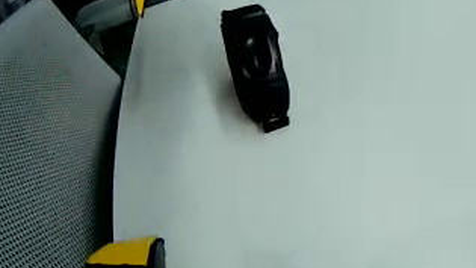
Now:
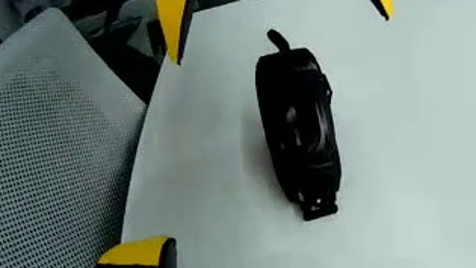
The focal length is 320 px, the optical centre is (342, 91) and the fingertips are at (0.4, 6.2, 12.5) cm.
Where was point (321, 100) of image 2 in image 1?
[271, 37]
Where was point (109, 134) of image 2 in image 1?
[92, 101]
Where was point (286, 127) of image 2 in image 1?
[247, 54]
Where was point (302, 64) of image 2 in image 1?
[256, 11]
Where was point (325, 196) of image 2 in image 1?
[279, 111]
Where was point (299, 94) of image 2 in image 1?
[255, 31]
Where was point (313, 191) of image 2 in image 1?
[269, 105]
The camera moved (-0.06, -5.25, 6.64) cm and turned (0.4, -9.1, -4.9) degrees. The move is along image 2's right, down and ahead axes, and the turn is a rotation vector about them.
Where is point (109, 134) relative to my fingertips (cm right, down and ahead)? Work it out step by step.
In image 1: (92, 101)
Lens distortion: too large to triangulate
Depth by eye ≈ 25.4 cm
Right of the camera ≈ -23.1 cm
Down from the camera ≈ 4.2 cm
Offset = (right, down, depth) − fingertips = (-23.1, 4.2, 25.4) − (0.4, 6.2, 12.5) = (-23.5, -2.0, 12.9) cm
Would closing now pinch that exact spot? no
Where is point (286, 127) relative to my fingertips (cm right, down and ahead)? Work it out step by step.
In image 1: (247, 54)
Lens distortion: small
Without the rotation = (247, 54) rotated by (-0.4, 9.1, 4.9) degrees = (303, 52)
Parallax in y = 52 − 127 = -75 px
Pixels from centre = 52 − 91 = -39 px
Depth = (focal length × move down − pixels from centre × move ahead) / parallax = (320 × (-5.25) − (-39) × 6.64) / (-75) = (-1680 − (-258.96)) / (-75) = -1421.04 / (-75) = 18.9 cm
Right of the camera = (x − centre x) × depth / focal length = (286 − 342) × 18.9 / 320 = -3.3 cm
Down from the camera = (y − centre y) × depth / focal length = (127 − 91) × 18.9 / 320 = 2.1 cm
Offset = (right, down, depth) − fingertips = (-3.3, 2.1, 18.9) − (0.4, 6.2, 12.5) = (-3.7, -4.1, 6.4) cm
Would closing now pinch that exact spot? no
